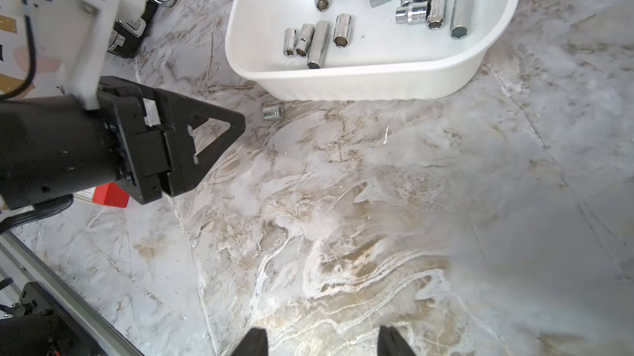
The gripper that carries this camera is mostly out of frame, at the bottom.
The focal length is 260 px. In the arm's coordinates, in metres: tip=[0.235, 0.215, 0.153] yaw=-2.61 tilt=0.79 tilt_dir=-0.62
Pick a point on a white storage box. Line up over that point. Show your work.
White storage box: at (359, 84)
Spot straight below the gripper: (386, 297)
Offset right in the picture ≈ -0.006 m
Offset up in the picture ≈ 0.165 m
Picture right, in the arm's axes = (cos(yaw), sin(yaw)) = (cos(-2.61), sin(-2.61)) = (-0.862, -0.507)
Picture up, in the arm's axes = (-sin(yaw), cos(yaw)) = (0.507, -0.862)
Move = offset right * picture right + offset up * picture up = -0.006 * (-0.862, -0.507) + 0.165 * (0.507, -0.862) = (0.089, -0.139) m
Target = tip + move = (0.235, 0.215) + (0.089, -0.139) = (0.324, 0.076) m
Distance to move = sqrt(0.089^2 + (-0.139)^2) = 0.165 m
Lined up before the move (within 0.02 m)? 0.165 >= 0.02, so no
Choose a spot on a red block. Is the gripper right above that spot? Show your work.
Red block: at (111, 196)
Spot straight below the gripper: (386, 297)
Offset right in the picture ≈ -0.361 m
Offset up in the picture ≈ 0.107 m
Picture right, in the arm's axes = (cos(yaw), sin(yaw)) = (cos(-2.61), sin(-2.61)) = (-0.862, -0.507)
Picture up, in the arm's axes = (-sin(yaw), cos(yaw)) = (0.507, -0.862)
Move = offset right * picture right + offset up * picture up = -0.361 * (-0.862, -0.507) + 0.107 * (0.507, -0.862) = (0.365, 0.091) m
Target = tip + move = (0.235, 0.215) + (0.365, 0.091) = (0.600, 0.306) m
Distance to move = sqrt(0.365^2 + 0.091^2) = 0.376 m
Lined up (within 0.02 m)? 0.376 >= 0.02, so no
